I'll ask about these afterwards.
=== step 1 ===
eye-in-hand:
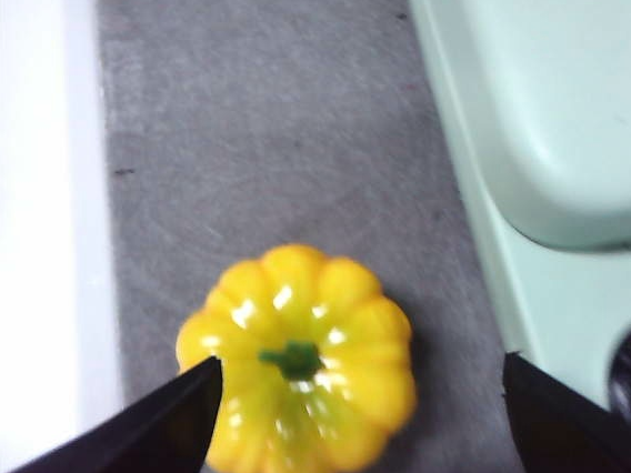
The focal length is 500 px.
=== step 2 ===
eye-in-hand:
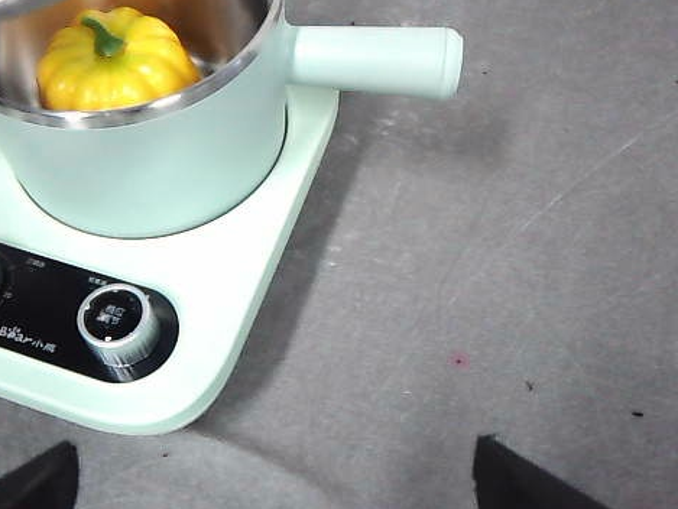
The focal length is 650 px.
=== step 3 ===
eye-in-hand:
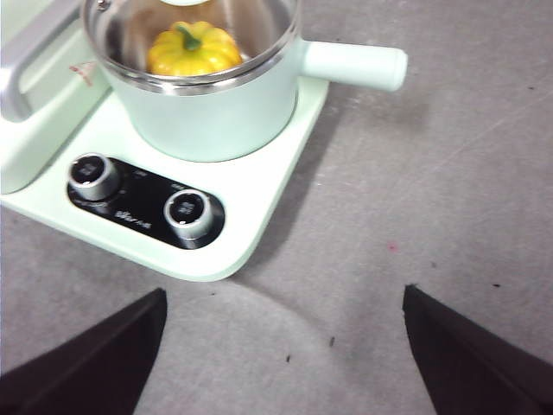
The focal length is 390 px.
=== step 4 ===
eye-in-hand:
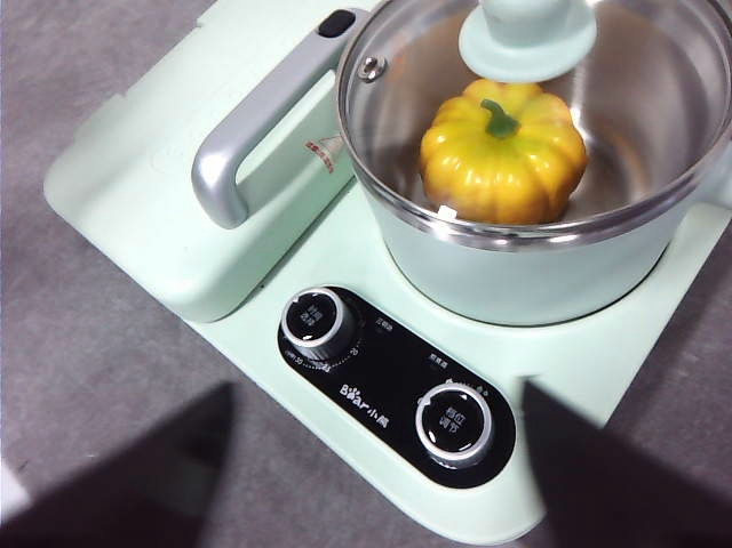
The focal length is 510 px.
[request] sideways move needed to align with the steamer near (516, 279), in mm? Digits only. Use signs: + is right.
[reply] 56
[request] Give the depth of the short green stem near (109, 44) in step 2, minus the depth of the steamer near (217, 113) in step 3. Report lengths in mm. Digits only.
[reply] 44
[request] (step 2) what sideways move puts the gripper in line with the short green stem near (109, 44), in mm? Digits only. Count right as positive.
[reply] -81
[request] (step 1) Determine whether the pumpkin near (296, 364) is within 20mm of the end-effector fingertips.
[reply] No.
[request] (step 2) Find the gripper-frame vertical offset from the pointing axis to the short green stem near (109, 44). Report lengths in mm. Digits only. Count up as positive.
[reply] 75
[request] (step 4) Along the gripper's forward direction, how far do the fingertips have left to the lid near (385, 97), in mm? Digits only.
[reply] 159
